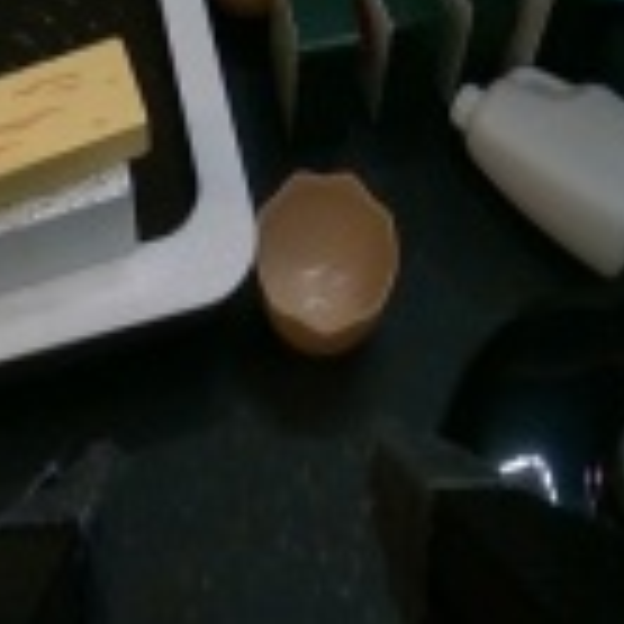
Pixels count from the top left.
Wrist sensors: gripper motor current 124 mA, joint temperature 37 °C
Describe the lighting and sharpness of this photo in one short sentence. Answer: The photo is dimly lit and rather blurry.
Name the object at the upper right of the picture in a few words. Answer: A white plastic bottle
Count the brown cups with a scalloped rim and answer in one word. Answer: One
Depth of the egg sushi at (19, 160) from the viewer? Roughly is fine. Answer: 9 in
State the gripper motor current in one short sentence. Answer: The gripper motor current is 124 mA.
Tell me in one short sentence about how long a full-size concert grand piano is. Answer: A full-size concert grand piano is about 2.7 metres long.
